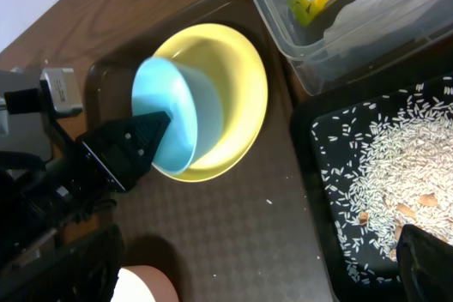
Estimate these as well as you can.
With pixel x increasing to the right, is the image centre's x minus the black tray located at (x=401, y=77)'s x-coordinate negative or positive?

Negative.

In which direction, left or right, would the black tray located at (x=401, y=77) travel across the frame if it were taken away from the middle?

Right.

